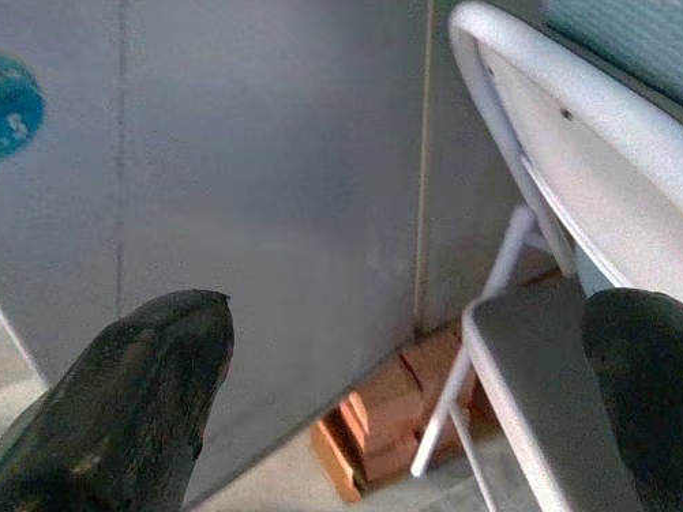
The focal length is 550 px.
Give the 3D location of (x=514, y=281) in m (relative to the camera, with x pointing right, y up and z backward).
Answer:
(0.199, -0.029, -0.623)

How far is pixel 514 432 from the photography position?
480 millimetres

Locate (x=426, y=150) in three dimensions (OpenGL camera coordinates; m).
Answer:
(0.095, 0.118, -0.617)

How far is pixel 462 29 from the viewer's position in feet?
1.28

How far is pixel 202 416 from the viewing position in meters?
0.09

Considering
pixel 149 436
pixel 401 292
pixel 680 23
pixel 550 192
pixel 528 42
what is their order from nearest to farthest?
pixel 149 436 < pixel 680 23 < pixel 528 42 < pixel 550 192 < pixel 401 292

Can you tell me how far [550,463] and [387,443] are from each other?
0.41 m

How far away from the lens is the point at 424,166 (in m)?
0.63

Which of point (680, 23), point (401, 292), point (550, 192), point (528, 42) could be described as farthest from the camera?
point (401, 292)

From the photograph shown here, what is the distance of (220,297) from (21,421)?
0.04 meters

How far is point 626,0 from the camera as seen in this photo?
23.0cm

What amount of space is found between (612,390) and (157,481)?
7.1cm

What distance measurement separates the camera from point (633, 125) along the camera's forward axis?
0.728 feet

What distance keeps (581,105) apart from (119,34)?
0.875ft

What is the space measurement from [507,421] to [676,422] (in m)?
0.46

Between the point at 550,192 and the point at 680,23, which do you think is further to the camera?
the point at 550,192

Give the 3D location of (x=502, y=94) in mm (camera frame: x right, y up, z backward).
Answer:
(123, 123, -418)

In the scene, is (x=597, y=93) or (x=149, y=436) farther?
(x=597, y=93)

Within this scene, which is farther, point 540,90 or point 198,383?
point 540,90

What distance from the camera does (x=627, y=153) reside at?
0.23 m

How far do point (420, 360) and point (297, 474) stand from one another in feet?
0.92

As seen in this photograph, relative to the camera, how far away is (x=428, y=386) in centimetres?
77.1

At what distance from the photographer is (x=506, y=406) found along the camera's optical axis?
19.48 inches
